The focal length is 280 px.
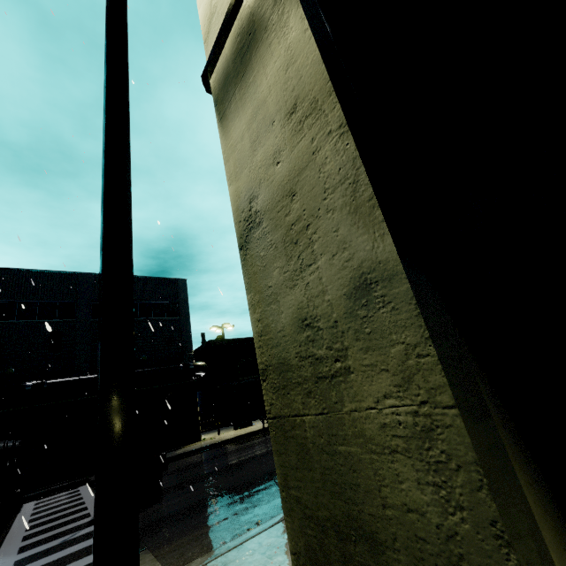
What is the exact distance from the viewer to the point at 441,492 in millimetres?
737

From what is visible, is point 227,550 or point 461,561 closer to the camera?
point 461,561

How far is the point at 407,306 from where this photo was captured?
2.75 ft

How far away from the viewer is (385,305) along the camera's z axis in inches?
35.3

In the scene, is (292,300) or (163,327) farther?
(163,327)

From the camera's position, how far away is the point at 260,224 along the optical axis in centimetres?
151

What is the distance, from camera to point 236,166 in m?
1.77

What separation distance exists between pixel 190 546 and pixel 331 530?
7704 millimetres

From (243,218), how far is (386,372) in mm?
1159

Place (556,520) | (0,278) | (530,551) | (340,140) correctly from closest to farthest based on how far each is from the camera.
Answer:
(530,551) < (556,520) < (340,140) < (0,278)

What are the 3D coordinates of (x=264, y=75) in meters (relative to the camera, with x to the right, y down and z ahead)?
(-0.10, -1.14, 1.56)

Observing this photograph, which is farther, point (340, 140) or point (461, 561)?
point (340, 140)

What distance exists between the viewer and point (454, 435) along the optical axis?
721 mm

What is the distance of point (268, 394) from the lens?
137 cm

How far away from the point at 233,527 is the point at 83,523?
266 inches

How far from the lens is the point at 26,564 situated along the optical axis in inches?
289

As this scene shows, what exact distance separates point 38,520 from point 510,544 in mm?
17352

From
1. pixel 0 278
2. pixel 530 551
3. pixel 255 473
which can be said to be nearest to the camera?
pixel 530 551

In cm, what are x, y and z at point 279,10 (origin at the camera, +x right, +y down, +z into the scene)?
(-2, -142, 147)

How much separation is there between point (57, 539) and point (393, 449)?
1307 cm

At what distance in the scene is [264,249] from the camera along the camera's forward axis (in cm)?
146

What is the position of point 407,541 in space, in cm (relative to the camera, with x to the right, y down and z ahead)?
(35, 73, 80)

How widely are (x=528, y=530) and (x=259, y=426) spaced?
27203mm
